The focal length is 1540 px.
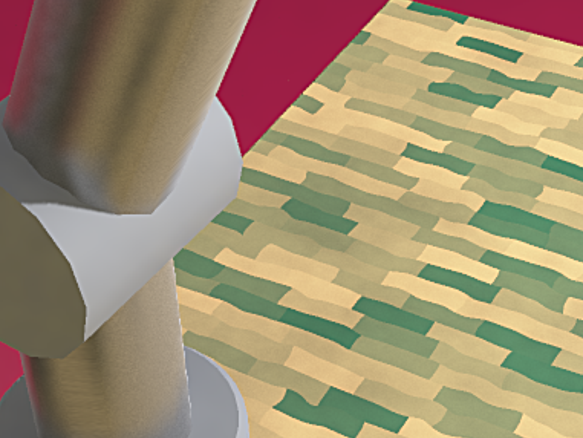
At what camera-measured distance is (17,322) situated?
0.60 meters

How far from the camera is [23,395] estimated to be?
2.369 feet

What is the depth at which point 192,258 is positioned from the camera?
844 millimetres

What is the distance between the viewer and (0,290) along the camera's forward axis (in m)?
0.59

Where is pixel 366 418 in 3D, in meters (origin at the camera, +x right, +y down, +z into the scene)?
(0.037, 0.097, 0.750)

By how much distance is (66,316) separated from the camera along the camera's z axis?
0.58 meters

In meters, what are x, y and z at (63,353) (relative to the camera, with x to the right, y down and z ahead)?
(-0.088, 0.052, 0.594)

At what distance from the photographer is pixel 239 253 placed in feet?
2.77

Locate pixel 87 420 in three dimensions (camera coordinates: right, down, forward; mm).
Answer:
(-87, 86, 654)

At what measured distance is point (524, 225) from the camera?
0.85 m

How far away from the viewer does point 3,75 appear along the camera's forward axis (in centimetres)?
255.9

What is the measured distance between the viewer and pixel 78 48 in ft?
1.65
